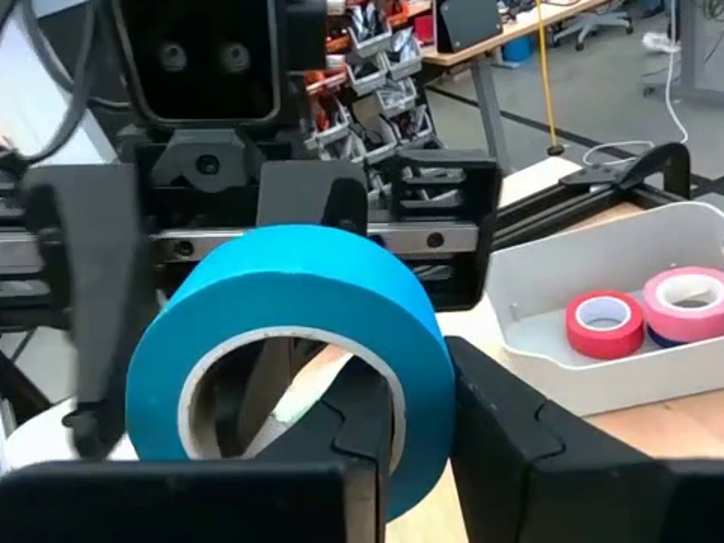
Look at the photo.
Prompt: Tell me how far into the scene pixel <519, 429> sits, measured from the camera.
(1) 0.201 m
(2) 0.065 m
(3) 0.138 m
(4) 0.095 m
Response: (2) 0.065 m

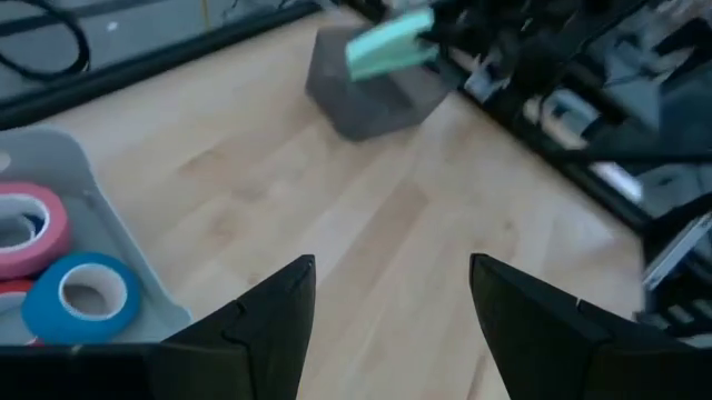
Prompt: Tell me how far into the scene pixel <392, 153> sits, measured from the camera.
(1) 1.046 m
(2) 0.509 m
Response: (2) 0.509 m

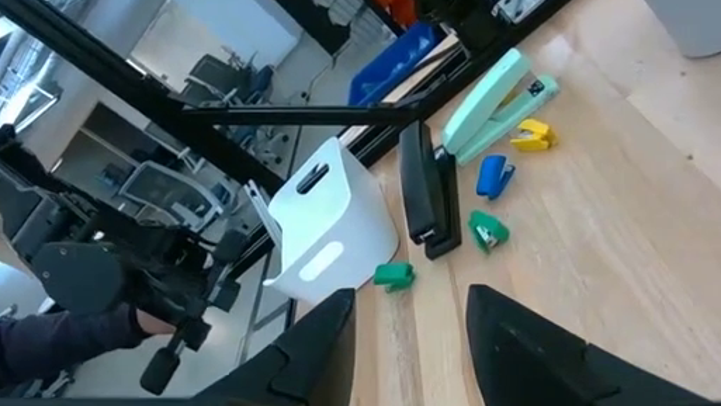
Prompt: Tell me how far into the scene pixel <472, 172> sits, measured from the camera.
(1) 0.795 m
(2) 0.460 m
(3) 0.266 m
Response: (2) 0.460 m

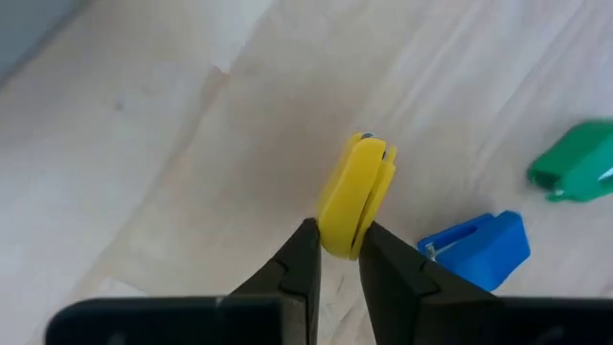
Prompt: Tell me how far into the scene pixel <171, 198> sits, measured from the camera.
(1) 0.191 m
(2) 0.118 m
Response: (2) 0.118 m

